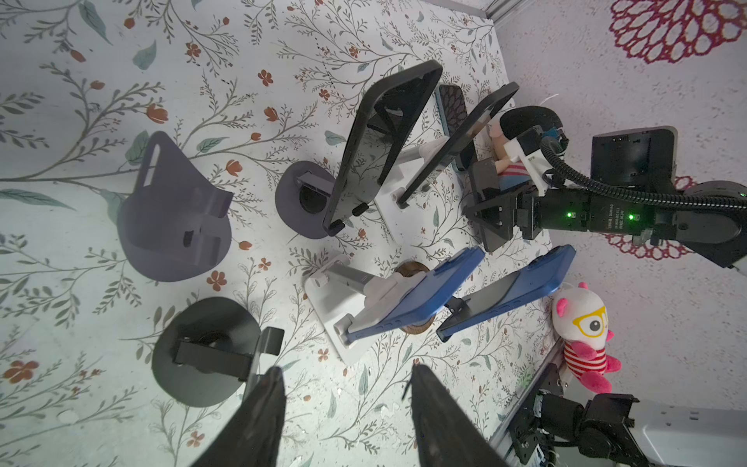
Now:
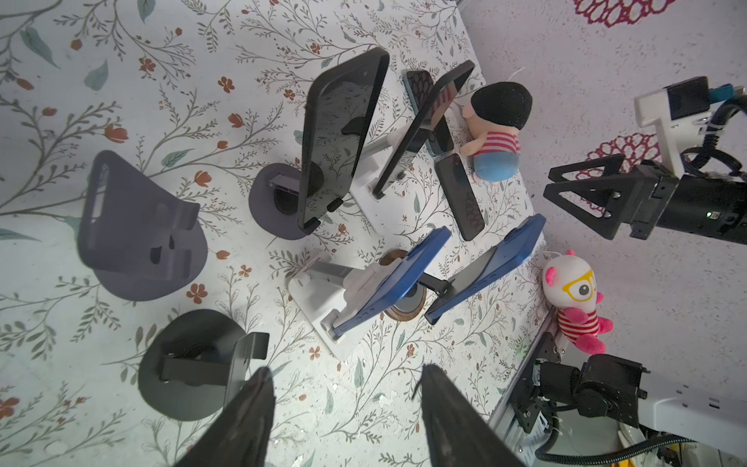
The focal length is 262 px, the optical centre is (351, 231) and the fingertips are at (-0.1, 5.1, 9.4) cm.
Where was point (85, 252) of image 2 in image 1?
[125, 228]
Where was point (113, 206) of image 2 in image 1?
[156, 186]
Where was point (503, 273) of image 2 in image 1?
[528, 300]
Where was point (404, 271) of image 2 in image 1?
[437, 288]
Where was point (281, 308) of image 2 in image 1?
[295, 305]
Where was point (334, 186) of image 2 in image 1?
[356, 190]
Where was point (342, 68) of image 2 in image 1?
[402, 77]
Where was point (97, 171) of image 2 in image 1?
[151, 150]
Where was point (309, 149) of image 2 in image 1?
[352, 153]
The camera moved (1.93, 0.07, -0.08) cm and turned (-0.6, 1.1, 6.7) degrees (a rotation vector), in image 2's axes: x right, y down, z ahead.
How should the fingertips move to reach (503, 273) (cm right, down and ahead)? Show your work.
Same point in image 1: (528, 300)
Lens distortion: small
With the camera's turn undone = (528, 300) rotated by (0.6, -1.1, -6.7) degrees = (527, 276)
Disparity in x = 527 - 503 = 24 px
Pixels from centre = 527 - 351 = 176 px
Depth = (focal length * move right - pixels from centre * move ahead) / disparity = (262 * 1.93 - 176 * (-0.08)) / 24 = (505.66 - (-14.08)) / 24 = 519.74 / 24 = 21.7 cm
Right of the camera ≈ 12.7 cm
Down from the camera ≈ 3.3 cm
Offset = (right, down, depth) - fingertips = (12.7, 3.3, 21.7) - (-0.1, 5.1, 9.4) = (12.8, -1.8, 12.3) cm
Between the fingers? no
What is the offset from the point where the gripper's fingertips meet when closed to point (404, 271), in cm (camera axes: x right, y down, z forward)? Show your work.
Same point in image 1: (437, 288)
Lens distortion: small
With the camera's turn undone = (437, 288) rotated by (0.6, -1.1, -6.7) degrees = (437, 275)
Disparity in x = 437 - 404 = 33 px
Pixels from centre = 437 - 351 = 86 px
Depth = (focal length * move right - pixels from centre * move ahead) / disparity = (262 * 1.93 - 86 * (-0.08)) / 33 = (505.66 - (-6.88)) / 33 = 512.54 / 33 = 15.5 cm
Right of the camera = (x - centre x) * depth / focal length = (404 - 351) * 15.5 / 262 = 3.1 cm
Down from the camera = (y - centre y) * depth / focal length = (271 - 231) * 15.5 / 262 = 2.4 cm
Offset = (right, down, depth) - fingertips = (3.1, 2.4, 15.5) - (-0.1, 5.1, 9.4) = (3.2, -2.7, 6.1) cm
Between the fingers? no
